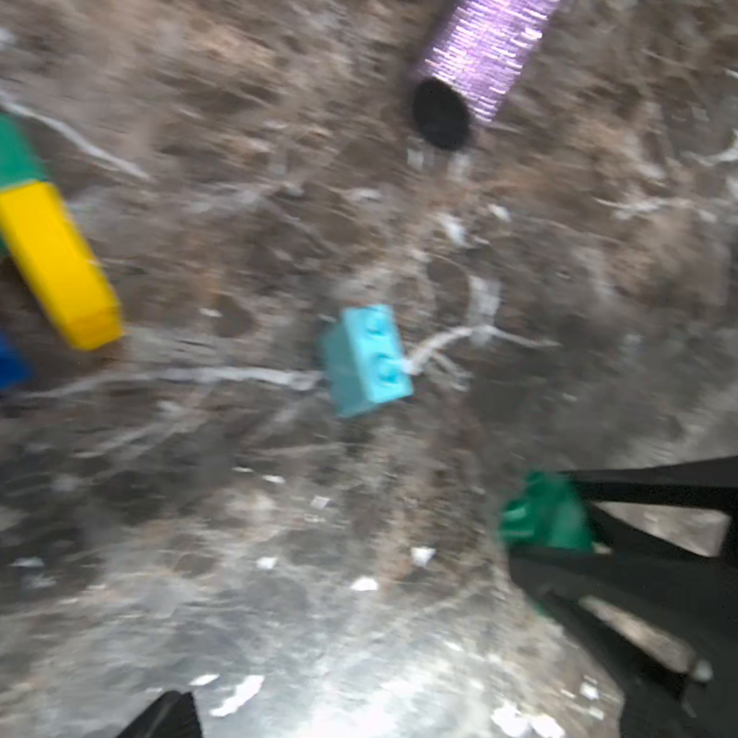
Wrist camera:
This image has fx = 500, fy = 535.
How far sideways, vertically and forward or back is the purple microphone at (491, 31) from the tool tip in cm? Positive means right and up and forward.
3.9, 13.5, 20.5
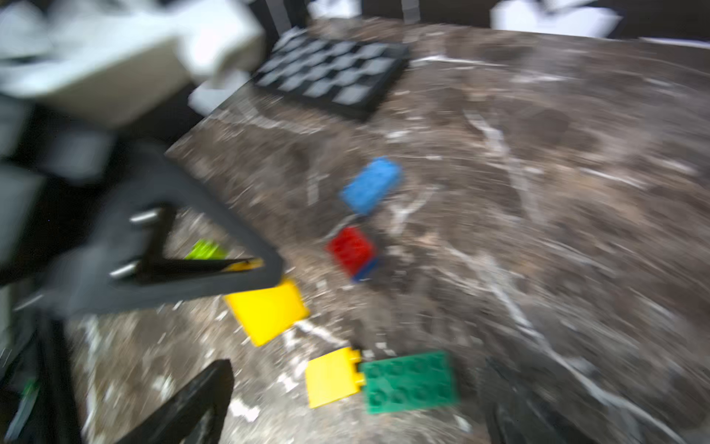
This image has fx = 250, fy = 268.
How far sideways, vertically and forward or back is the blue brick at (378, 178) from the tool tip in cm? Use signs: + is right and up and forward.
2.9, 0.9, 21.2
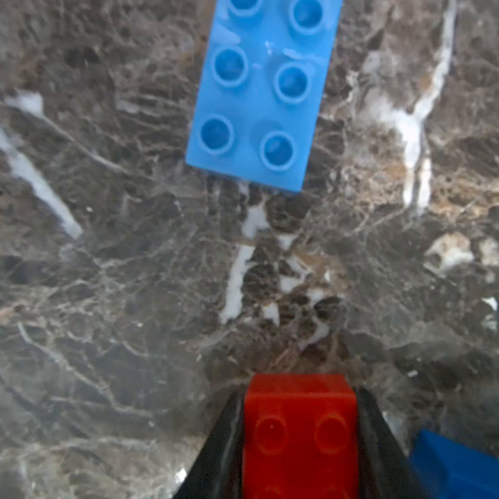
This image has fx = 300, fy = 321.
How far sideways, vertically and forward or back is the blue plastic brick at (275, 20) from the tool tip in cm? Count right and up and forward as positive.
-0.5, 9.9, 2.8
